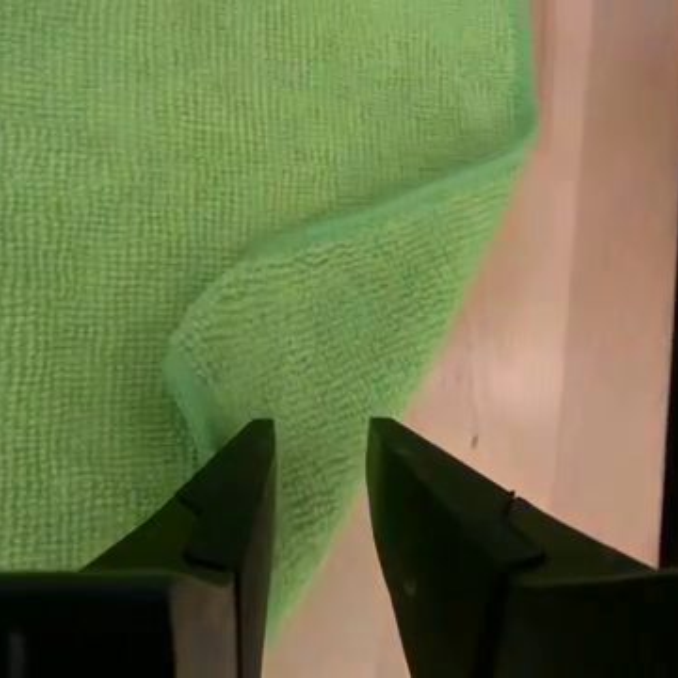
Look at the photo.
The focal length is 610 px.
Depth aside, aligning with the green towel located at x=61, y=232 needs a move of 0.05 m left and 0.04 m up.
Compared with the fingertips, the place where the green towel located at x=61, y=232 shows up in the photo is higher.
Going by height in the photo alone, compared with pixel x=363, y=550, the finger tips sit higher.
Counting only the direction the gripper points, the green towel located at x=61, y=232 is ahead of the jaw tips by 0.02 m.
